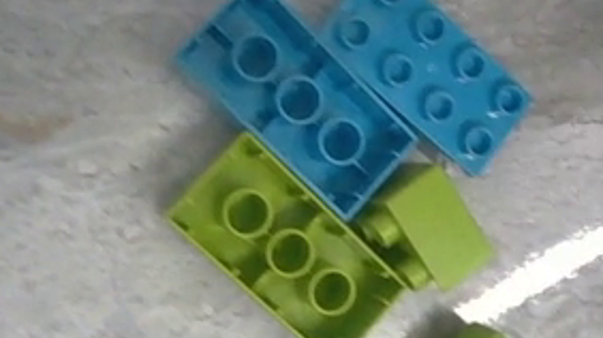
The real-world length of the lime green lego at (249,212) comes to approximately 63 mm.
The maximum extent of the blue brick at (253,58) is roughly 63 mm.
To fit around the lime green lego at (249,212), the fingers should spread 31 mm.
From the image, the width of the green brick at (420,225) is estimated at 34 mm.
